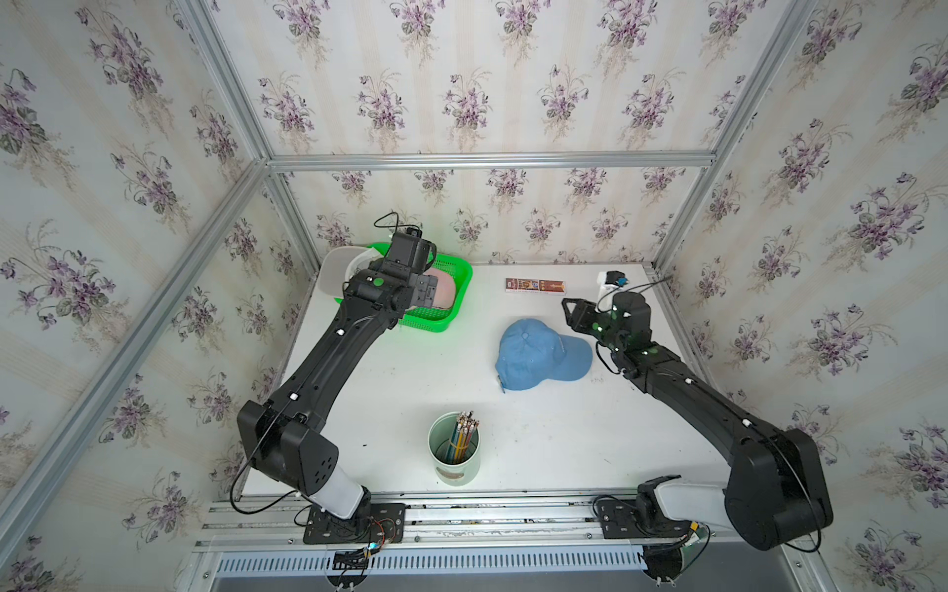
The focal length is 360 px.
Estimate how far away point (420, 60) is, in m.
0.815
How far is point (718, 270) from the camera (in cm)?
101.4
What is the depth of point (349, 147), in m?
0.964
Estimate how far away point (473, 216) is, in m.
1.135
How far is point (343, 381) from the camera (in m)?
0.484
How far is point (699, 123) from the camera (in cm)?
92.5
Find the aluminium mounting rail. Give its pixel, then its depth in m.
(495, 520), 0.758 m
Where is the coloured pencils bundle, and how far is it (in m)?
(467, 424), 0.699 m
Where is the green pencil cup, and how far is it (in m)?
(458, 474), 0.725 m
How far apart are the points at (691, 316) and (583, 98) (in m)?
0.718
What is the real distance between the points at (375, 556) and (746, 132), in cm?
128.1
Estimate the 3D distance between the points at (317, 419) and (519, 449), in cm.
55.5
